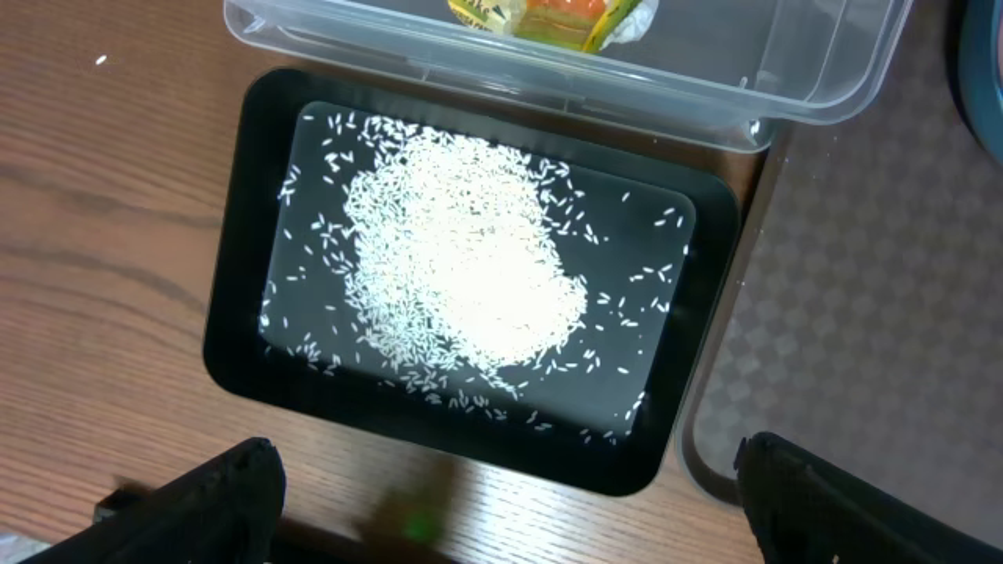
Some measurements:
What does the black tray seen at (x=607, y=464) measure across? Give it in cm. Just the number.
19.8

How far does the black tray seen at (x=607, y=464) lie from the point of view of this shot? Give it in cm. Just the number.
31.5

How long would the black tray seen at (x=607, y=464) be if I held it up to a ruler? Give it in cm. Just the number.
28.1

